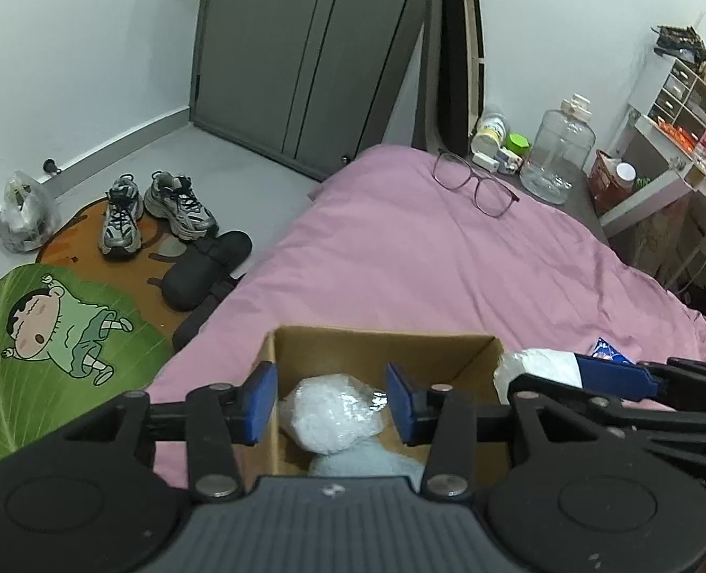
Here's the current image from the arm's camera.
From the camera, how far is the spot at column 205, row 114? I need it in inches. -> 54.0
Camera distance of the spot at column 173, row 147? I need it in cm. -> 127.4
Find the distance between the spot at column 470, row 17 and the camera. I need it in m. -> 0.789
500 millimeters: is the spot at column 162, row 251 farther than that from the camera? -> Yep
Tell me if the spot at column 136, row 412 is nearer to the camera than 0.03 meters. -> Nope
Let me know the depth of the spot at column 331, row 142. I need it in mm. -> 1256
